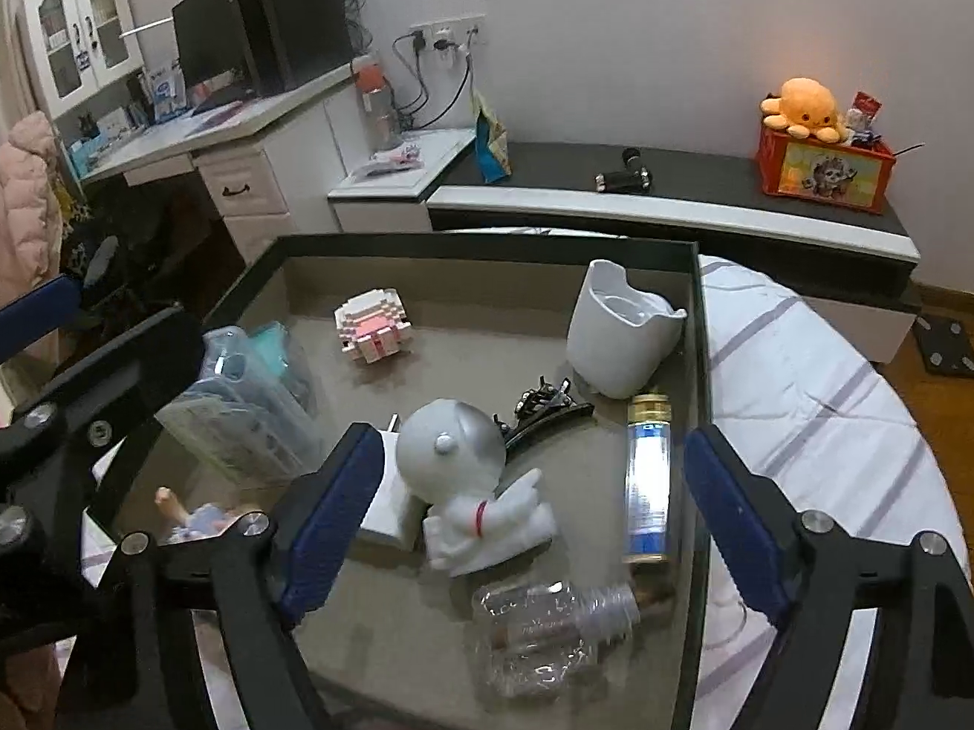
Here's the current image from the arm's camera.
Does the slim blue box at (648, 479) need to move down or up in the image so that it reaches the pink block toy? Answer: up
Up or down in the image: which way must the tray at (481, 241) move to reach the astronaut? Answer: down
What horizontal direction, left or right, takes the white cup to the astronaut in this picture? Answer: left
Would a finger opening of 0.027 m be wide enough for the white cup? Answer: no
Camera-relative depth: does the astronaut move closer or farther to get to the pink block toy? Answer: farther
